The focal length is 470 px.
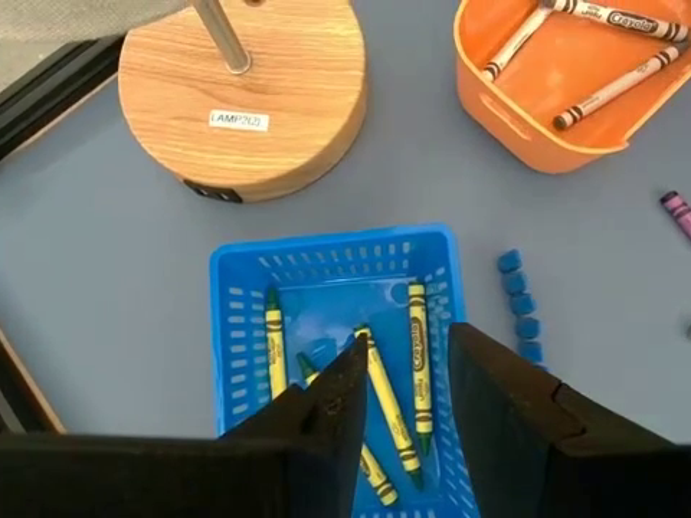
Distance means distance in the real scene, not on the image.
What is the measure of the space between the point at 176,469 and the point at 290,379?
9.01 inches

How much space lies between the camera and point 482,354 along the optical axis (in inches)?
3.34

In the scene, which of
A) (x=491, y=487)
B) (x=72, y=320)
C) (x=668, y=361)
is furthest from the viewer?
(x=72, y=320)

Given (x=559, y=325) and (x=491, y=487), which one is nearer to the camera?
(x=491, y=487)

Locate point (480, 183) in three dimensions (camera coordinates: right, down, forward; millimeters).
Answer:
(78, -44, 268)

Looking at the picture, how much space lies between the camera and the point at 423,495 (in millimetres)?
241

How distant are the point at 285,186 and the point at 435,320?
0.359 ft

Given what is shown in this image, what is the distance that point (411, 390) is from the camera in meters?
0.252

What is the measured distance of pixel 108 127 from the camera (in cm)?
29.2

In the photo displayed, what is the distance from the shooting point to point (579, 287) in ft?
0.836

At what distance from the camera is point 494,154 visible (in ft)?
0.885

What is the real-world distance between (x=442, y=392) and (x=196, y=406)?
137 mm

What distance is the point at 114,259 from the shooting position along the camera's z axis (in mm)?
279

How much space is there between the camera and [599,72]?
0.882 ft

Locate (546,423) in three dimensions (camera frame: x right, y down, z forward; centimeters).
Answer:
(2.7, 2.2, 6.1)

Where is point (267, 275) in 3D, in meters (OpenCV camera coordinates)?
(-0.041, 0.009, 0.246)

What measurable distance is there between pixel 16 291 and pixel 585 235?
33.5cm

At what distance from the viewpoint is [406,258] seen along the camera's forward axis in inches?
9.30

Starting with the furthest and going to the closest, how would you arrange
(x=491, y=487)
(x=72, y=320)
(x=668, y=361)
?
(x=72, y=320), (x=668, y=361), (x=491, y=487)

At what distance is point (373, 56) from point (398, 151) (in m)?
0.063

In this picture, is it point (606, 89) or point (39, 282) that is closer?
point (606, 89)

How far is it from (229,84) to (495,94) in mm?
139

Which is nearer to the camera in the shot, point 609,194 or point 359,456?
point 359,456
